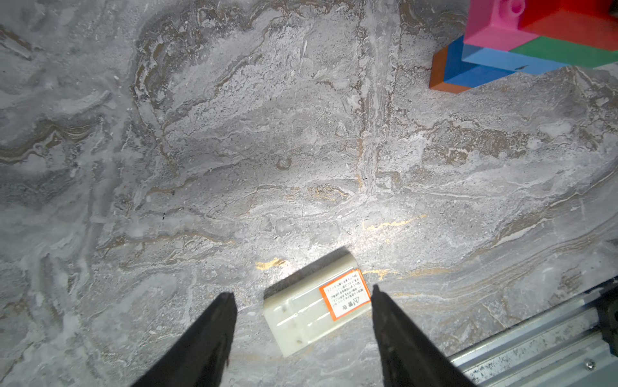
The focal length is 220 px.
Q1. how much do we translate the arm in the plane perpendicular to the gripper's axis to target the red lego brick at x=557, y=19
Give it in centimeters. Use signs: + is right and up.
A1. 12.7, 10.8

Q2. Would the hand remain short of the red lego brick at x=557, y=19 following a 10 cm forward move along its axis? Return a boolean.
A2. False

